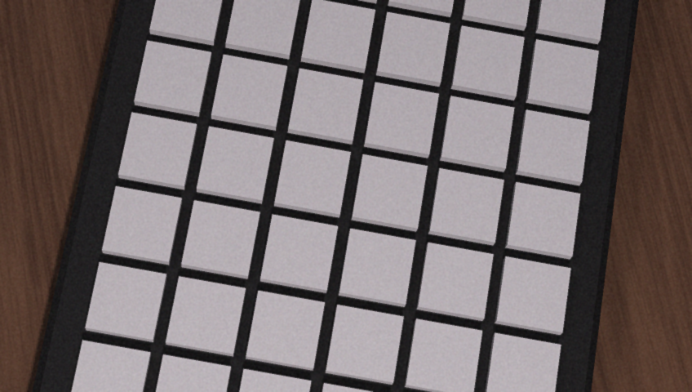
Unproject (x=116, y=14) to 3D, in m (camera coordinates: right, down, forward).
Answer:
(-0.057, -0.045, 0.410)

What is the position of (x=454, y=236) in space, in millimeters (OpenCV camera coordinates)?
(26, 10, 397)

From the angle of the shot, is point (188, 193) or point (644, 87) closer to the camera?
point (188, 193)

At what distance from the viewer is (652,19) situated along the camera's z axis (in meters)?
0.434

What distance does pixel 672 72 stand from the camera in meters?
0.430

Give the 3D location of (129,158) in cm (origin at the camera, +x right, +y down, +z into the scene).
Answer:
(-5.2, -0.9, 39.5)

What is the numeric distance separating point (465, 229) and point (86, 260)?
9.1 cm

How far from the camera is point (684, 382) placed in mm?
407

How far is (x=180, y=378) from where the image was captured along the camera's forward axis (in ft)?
1.250

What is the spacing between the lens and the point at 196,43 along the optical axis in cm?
40.8

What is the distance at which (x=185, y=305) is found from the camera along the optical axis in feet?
1.266

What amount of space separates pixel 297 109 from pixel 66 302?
7.3 centimetres

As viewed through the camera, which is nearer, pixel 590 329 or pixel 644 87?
pixel 590 329

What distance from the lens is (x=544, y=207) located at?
39.9 centimetres

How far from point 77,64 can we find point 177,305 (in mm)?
74

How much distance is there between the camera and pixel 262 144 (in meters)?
0.398

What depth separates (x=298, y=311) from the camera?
0.387m

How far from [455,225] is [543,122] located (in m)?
0.035
